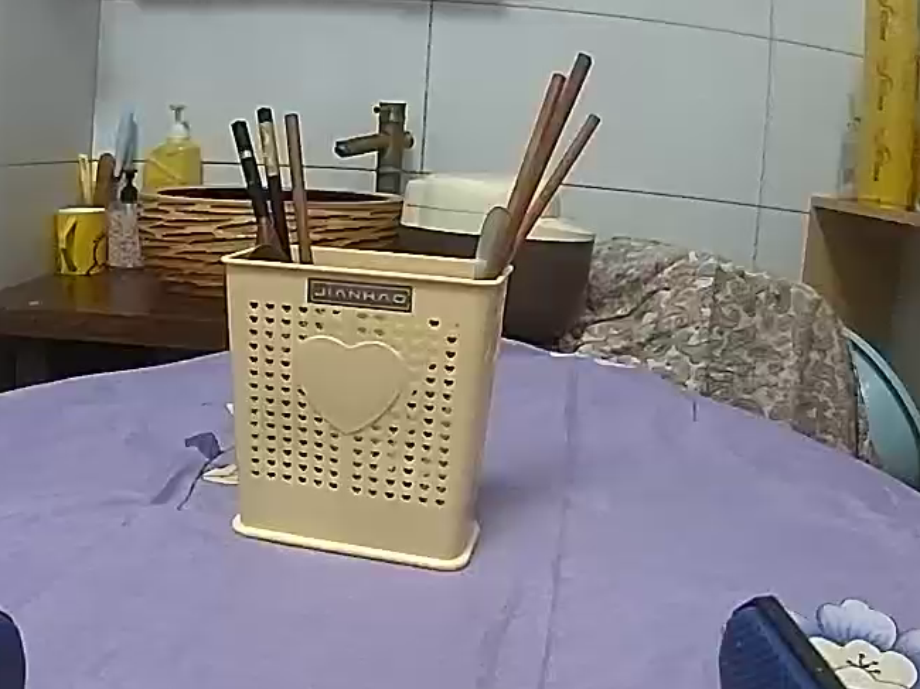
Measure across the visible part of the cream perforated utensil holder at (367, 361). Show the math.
Actual size ~ 13.1 cm
Opposite edges: (234, 387), (487, 418)
Size in the image = sqrt((487 - 234)**2 + (418 - 387)**2) = 255 px
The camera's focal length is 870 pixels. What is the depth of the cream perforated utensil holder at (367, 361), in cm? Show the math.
Distance from the camera = focal length * actual size / size in the image = 870 * 13.1 / 255 = 44.7 cm
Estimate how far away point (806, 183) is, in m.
1.36
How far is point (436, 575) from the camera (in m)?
0.44
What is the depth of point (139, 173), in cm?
145.0
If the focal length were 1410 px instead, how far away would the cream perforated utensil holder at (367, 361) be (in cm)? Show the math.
Distance from the camera = focal length * actual size / size in the image = 1410 * 13.1 / 255 = 72.4 cm
